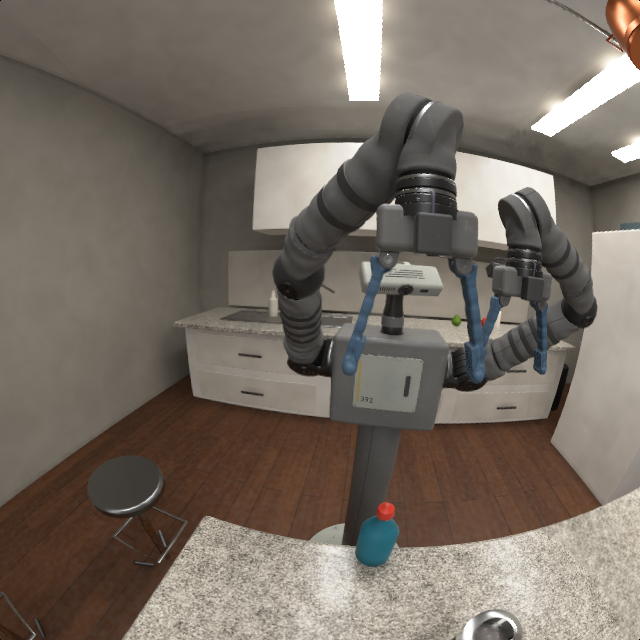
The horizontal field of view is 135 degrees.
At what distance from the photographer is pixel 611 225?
6.723 ft

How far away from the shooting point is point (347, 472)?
182.0 centimetres

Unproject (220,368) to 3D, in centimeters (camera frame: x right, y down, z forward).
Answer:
(-100.3, 48.9, 259.2)

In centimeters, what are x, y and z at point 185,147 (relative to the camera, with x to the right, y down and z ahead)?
(-173.8, -222.9, 272.8)

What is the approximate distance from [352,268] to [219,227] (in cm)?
188.1

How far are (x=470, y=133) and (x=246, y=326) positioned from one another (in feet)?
10.621

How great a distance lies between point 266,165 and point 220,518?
118.20 inches

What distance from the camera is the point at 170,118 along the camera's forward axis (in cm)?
205.9

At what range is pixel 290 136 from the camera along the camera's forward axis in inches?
113.53

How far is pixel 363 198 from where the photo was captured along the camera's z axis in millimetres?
284

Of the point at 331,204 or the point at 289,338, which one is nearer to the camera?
the point at 331,204

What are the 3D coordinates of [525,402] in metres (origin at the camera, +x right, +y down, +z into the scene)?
(2.113, 0.848, 2.153)

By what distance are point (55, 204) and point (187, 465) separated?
7.585 feet

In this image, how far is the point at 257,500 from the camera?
4.912 feet

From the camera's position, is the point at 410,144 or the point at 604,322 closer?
the point at 410,144

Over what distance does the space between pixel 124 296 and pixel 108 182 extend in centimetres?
113.3

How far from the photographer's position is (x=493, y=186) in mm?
2087

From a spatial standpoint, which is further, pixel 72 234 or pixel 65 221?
pixel 72 234

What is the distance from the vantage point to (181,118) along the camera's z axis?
2114 mm

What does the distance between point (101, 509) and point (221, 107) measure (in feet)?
10.519

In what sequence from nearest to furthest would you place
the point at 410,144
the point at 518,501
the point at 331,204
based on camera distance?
the point at 410,144
the point at 331,204
the point at 518,501

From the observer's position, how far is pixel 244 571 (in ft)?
1.126

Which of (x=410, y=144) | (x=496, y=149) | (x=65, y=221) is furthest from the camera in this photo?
(x=496, y=149)
